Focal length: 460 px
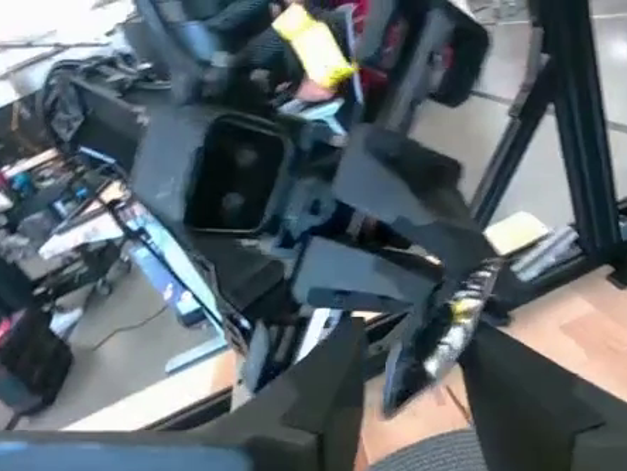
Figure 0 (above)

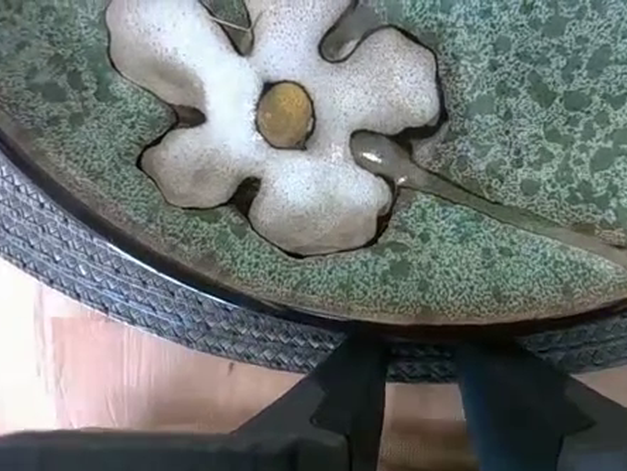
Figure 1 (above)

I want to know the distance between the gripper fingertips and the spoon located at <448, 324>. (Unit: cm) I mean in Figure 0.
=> 0.9 centimeters.
